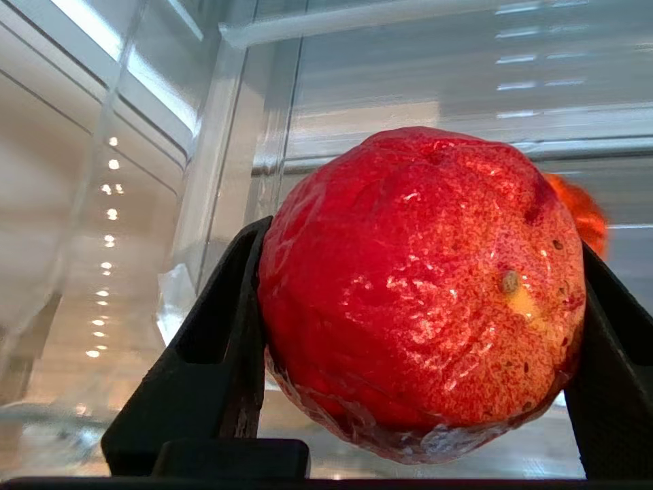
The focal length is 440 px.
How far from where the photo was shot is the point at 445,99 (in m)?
0.346

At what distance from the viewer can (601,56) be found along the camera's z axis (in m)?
0.308

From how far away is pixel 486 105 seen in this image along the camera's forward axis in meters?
0.336

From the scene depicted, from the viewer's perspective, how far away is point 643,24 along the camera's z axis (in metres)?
0.298

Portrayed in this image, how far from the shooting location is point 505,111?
1.090 feet

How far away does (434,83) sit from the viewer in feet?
1.142

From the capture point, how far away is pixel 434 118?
34.9cm

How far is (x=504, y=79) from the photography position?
0.331 m

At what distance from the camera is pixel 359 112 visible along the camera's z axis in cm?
36.7

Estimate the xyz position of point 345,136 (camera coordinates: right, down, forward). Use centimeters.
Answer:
(1.7, -9.3, 37.5)
